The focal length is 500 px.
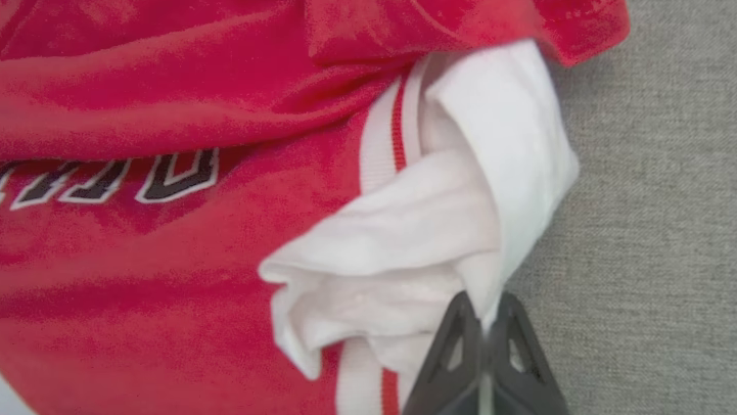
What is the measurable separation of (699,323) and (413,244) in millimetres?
87

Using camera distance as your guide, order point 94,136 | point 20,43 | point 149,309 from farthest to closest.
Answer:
point 20,43
point 94,136
point 149,309

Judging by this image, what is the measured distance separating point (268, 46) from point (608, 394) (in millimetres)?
138

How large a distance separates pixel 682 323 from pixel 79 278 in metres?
0.162

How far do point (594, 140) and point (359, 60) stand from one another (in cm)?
7.1

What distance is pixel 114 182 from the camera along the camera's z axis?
17.4 centimetres

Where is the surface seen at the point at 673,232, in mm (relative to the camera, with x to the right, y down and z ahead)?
(86, 6, 130)

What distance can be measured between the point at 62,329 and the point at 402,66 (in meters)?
0.112

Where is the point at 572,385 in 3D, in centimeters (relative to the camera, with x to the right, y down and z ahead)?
(5.8, 5.1, 13.1)

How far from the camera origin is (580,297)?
135mm

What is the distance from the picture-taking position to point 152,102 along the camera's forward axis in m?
0.164

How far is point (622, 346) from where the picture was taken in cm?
12.9

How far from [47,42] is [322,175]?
0.386 feet

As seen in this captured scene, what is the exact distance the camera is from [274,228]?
13.4cm

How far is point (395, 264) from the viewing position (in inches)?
4.23

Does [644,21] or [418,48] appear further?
[644,21]

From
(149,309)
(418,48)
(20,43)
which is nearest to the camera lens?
(418,48)

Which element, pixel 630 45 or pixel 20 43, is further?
pixel 20 43

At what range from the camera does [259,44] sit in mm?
154

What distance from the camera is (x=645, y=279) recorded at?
130 mm

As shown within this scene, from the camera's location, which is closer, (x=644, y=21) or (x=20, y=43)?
(x=644, y=21)

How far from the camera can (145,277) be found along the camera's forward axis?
0.452 feet

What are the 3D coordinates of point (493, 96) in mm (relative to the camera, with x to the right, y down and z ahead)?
(26, -23, 104)
